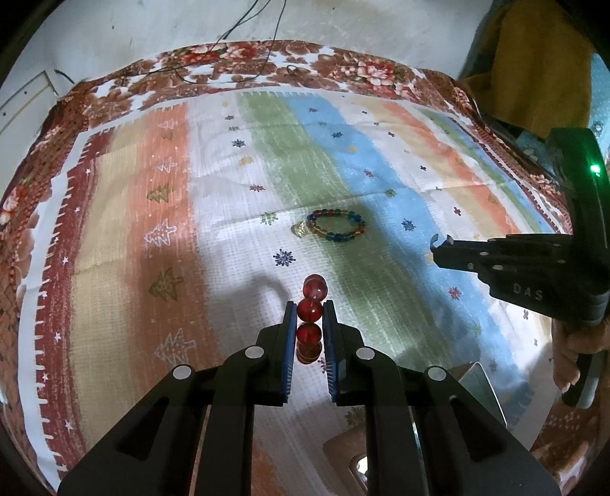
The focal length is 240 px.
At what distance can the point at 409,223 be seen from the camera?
0.321 m

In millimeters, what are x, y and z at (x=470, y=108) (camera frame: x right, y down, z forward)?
(817, -727, 808)

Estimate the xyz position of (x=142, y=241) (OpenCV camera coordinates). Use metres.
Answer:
(-0.197, -0.013, 0.227)

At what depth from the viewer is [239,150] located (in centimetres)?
34.3

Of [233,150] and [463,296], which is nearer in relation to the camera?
[463,296]

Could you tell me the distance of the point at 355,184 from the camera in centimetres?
34.5

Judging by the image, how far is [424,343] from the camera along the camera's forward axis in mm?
226

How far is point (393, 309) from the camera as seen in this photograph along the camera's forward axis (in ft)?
0.800

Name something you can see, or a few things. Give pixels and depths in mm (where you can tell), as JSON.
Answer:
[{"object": "floral-bordered cover", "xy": [267, 61], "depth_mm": 605}, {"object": "mirrored lid", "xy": [476, 385]}, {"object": "red bead bracelet", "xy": [310, 310]}, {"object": "multicoloured bead bracelet", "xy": [337, 225]}]

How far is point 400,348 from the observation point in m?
0.219

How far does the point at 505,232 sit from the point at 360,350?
1.691 feet

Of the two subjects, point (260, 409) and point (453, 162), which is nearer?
point (260, 409)

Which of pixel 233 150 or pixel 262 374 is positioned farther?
pixel 233 150

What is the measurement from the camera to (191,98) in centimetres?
42.7

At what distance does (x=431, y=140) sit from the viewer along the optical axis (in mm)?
524

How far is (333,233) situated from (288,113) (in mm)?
324

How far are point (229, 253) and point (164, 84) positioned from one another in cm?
62.6

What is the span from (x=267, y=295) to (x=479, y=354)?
27.1cm
